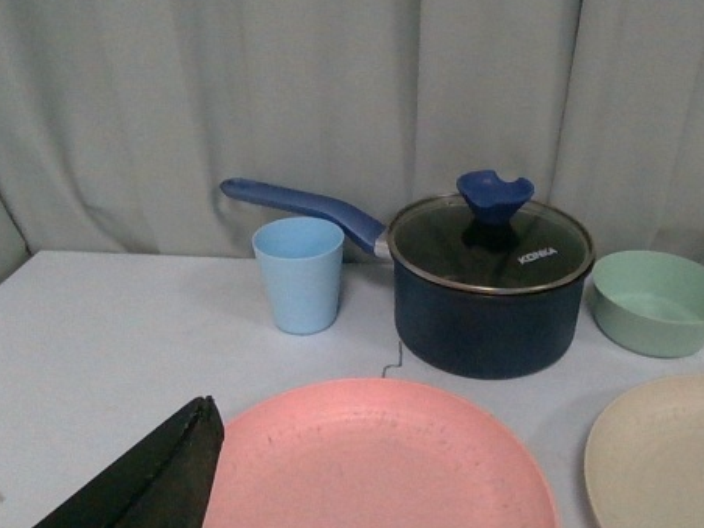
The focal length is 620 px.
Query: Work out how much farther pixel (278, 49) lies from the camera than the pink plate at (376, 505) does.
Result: 13.1 centimeters
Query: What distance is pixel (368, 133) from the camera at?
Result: 56.1 centimeters
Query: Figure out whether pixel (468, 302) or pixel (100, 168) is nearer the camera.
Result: pixel (468, 302)
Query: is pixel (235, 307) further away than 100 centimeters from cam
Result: no
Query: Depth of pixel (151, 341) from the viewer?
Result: 56.1 centimeters
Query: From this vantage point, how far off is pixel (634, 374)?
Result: 49.8 centimeters
